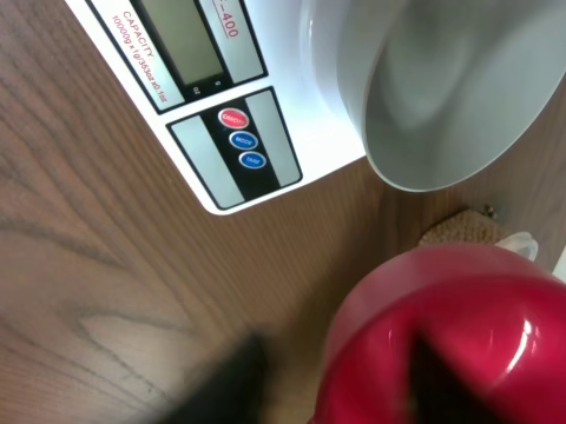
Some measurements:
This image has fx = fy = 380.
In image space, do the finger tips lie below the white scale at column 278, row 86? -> yes
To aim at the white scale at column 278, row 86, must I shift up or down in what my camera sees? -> up
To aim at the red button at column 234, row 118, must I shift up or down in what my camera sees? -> up
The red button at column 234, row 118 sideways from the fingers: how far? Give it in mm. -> 53 to the left
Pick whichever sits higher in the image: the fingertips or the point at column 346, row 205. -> the point at column 346, row 205
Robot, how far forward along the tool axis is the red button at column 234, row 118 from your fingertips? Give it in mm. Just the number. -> 126
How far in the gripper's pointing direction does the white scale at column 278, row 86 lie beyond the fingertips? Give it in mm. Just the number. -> 130
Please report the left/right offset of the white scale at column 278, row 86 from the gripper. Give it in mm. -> 29 to the left
